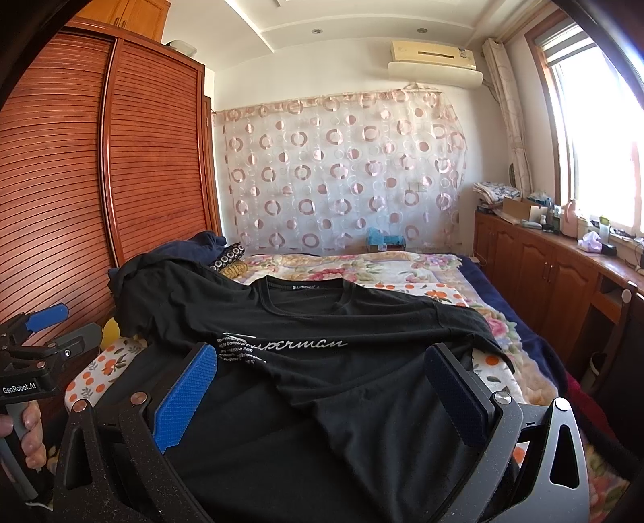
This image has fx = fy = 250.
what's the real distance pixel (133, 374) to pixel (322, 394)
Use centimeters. 28.7
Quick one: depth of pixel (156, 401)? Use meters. 0.062
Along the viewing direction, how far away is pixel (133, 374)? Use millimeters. 273
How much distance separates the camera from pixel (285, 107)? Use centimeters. 181.5
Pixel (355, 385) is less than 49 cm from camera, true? yes
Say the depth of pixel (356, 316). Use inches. 15.5
